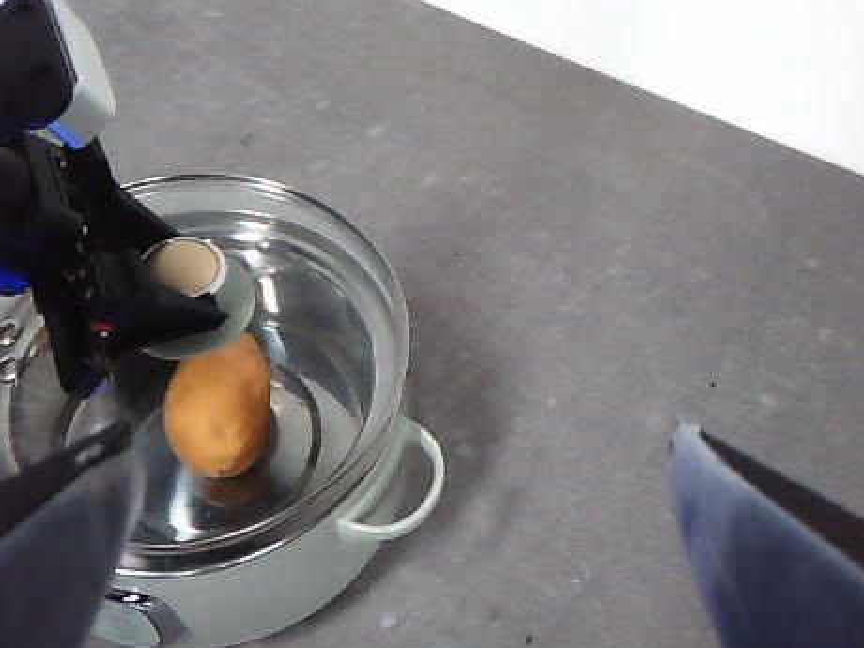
Q1. fingertips to the pot seen at (241, 592), full move in tool frame pls
In cm, please. Just the number. Use signs: + is right and up and forward.
A1. [-8.3, -23.2, 23.0]

Q2. is the lid seen at (325, 273) left of the jaws
Yes or no?
A2. Yes

Q3. Figure out whether the potato seen at (218, 404) lies left or right of the hand.
A3. left

